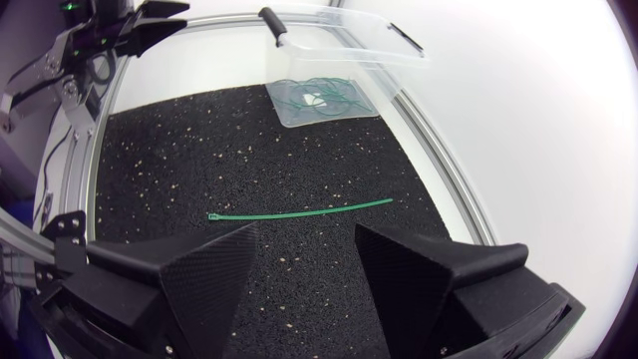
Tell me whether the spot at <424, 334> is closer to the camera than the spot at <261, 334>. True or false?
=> true
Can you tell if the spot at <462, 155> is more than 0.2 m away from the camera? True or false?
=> true
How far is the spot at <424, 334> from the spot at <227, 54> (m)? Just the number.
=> 0.630
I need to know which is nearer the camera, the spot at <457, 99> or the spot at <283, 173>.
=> spot at <283, 173>
